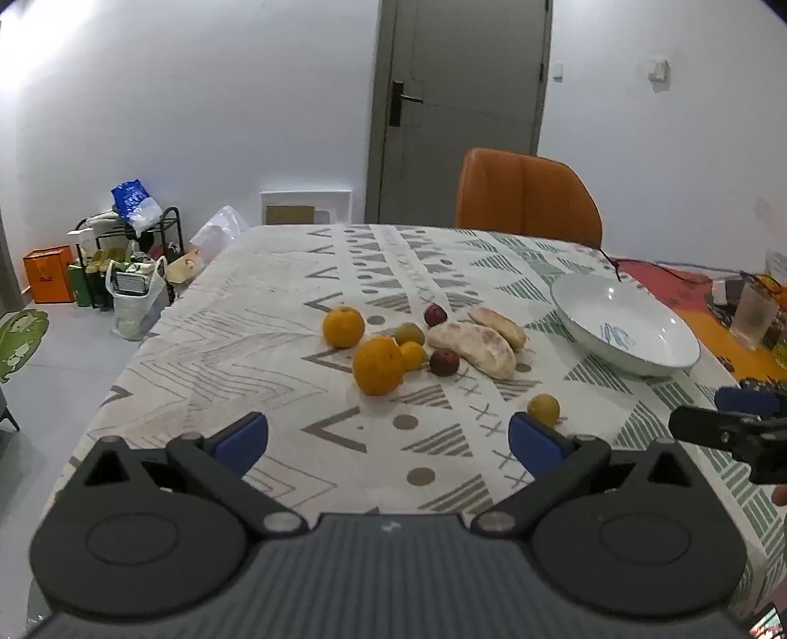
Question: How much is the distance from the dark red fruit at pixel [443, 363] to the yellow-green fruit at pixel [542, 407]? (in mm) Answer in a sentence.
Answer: The Euclidean distance from the dark red fruit at pixel [443, 363] to the yellow-green fruit at pixel [542, 407] measures 90 mm.

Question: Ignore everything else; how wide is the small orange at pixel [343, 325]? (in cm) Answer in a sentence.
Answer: The small orange at pixel [343, 325] is approximately 3.7 cm in width.

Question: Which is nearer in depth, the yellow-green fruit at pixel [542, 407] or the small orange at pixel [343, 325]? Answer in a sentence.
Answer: Of the two, the yellow-green fruit at pixel [542, 407] and the small orange at pixel [343, 325], the one nearest the camera is the yellow-green fruit.

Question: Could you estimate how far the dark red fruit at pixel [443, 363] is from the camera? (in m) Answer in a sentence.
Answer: Looking through the camera, the dark red fruit at pixel [443, 363] is about 0.303 m away.

